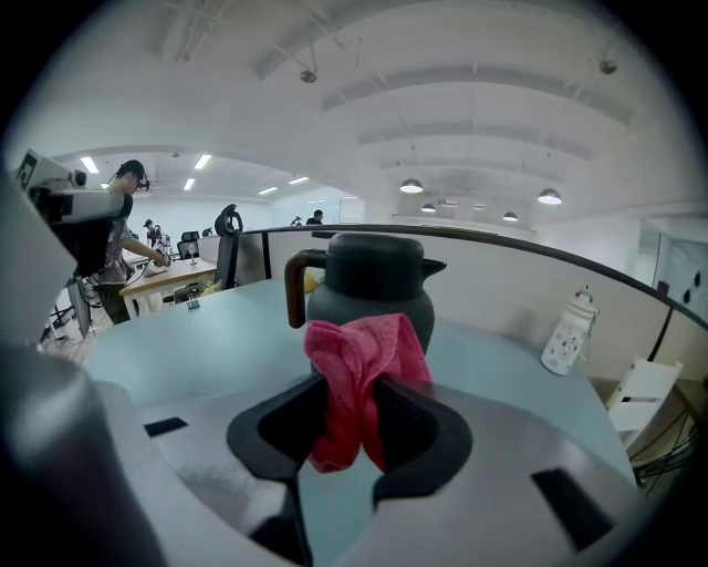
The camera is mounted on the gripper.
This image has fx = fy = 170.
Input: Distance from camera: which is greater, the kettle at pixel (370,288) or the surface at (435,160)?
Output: surface at (435,160)
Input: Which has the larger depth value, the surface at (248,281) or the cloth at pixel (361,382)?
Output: surface at (248,281)
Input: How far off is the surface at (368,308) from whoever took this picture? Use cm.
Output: 12.7
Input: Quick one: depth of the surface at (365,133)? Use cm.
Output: 302.9
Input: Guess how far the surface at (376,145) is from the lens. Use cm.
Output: 342.8
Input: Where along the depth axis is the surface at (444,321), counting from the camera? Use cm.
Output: 45.6
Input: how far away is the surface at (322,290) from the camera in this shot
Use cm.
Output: 15.3
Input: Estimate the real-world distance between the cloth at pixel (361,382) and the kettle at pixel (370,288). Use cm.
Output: 6.6
